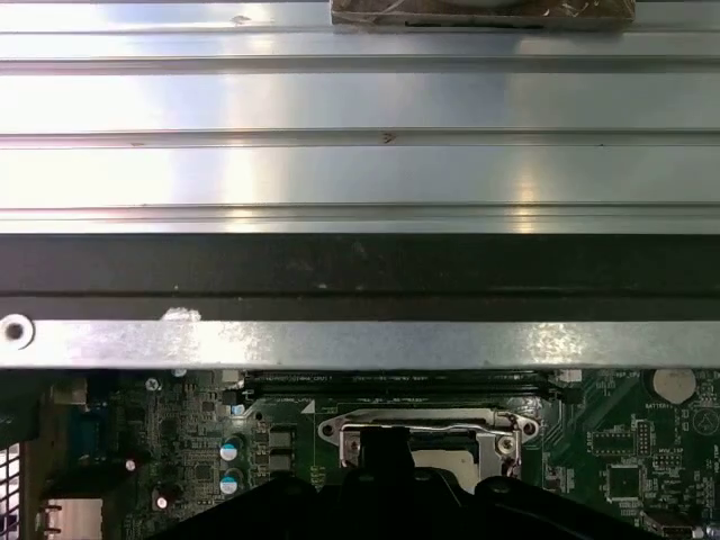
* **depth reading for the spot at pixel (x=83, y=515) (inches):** 7
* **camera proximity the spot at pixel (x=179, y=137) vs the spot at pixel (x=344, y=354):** spot at pixel (x=344, y=354)
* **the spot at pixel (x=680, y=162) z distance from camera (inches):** 10
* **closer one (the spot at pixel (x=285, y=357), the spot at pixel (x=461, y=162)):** spot at pixel (x=285, y=357)
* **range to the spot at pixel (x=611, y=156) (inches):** 10
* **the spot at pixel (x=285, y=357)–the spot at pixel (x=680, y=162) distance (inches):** 11
